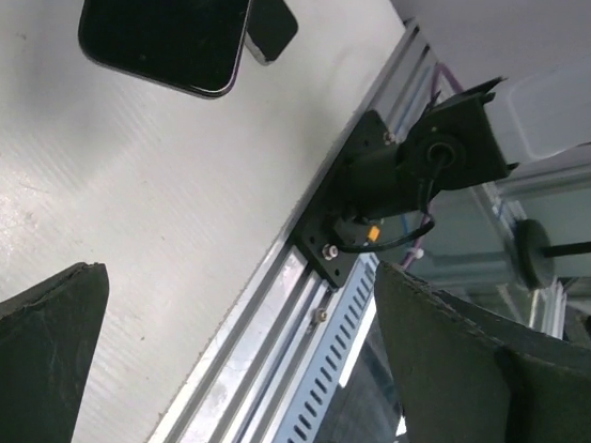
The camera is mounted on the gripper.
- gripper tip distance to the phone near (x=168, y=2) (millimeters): 125
